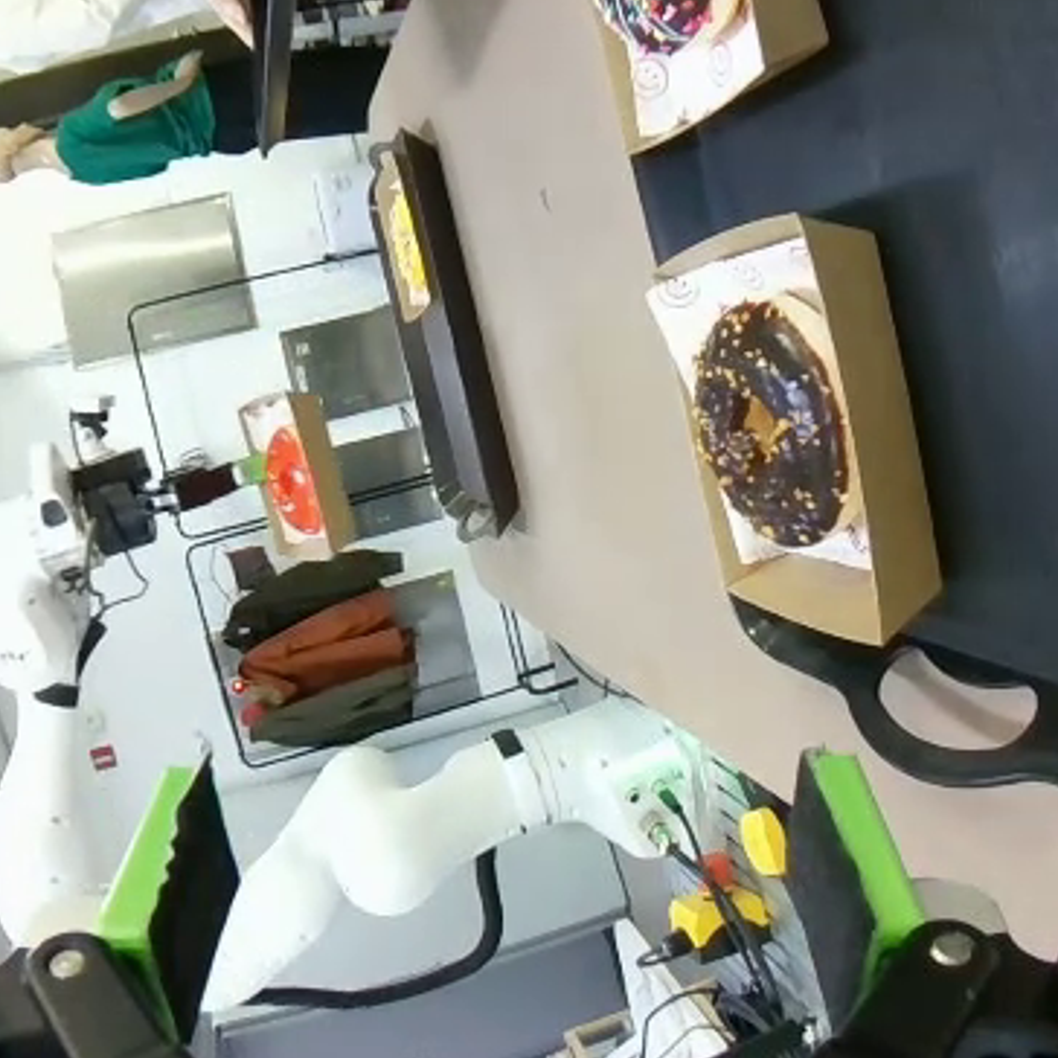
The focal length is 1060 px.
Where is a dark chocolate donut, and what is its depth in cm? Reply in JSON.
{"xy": [768, 414], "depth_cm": 37.3}
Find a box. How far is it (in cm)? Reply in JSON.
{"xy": [762, 27], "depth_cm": 30.8}
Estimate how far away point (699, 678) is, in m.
0.63
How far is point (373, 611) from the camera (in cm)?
424.4
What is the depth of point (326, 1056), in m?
4.35
